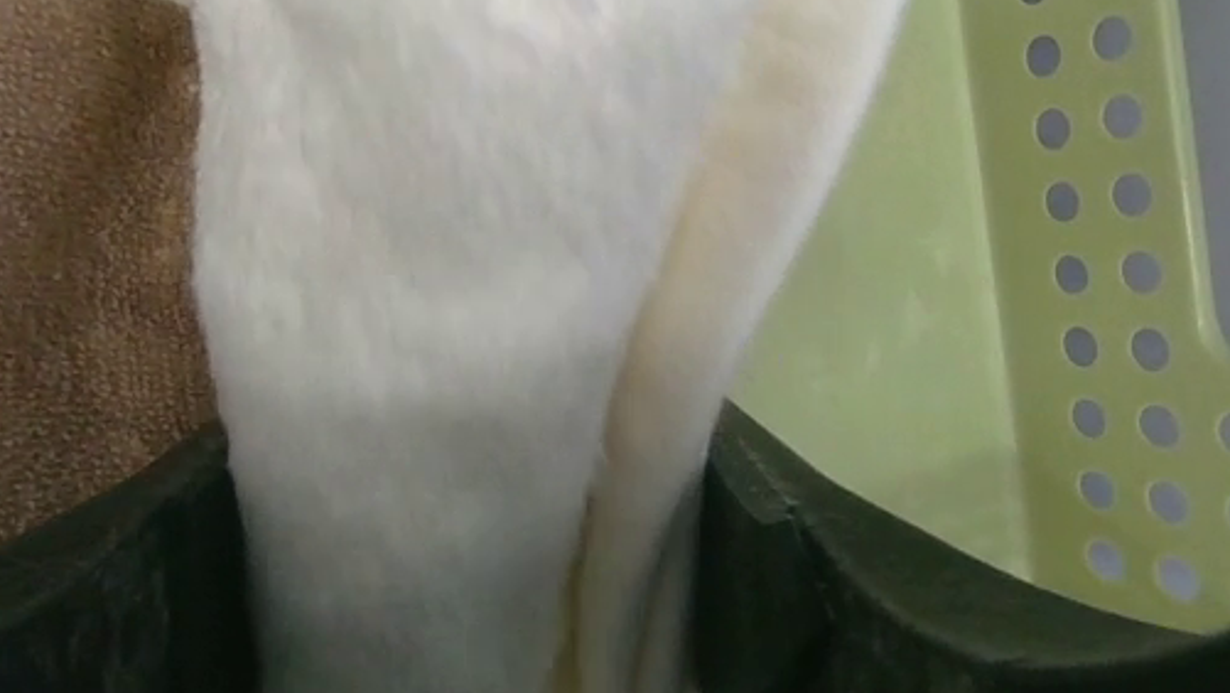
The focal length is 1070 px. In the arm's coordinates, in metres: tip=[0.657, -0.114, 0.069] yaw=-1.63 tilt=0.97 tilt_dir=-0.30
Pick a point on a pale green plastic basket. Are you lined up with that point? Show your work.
Pale green plastic basket: at (946, 355)
Where the gripper would land if it went straight down: (482, 413)
Gap right in the picture ≈ 0.117 m
Gap up in the picture ≈ 0.007 m
Picture right, in the arm's axes = (cos(yaw), sin(yaw)) = (cos(-1.63), sin(-1.63)) = (-0.059, -0.998)
Picture up, in the arm's axes = (-sin(yaw), cos(yaw)) = (0.998, -0.059)
Move = gap right · picture right + gap up · picture up = 0.117 · (-0.059, -0.998) + 0.007 · (0.998, -0.059) = (0.000, -0.117) m
Goal = tip + move = (0.657, -0.114) + (0.000, -0.117) = (0.657, -0.231) m
Length of the move = √(0.000² + (-0.117)²) = 0.117 m
Lined up (within 0.02 m)? 0.117 ≥ 0.02, so no
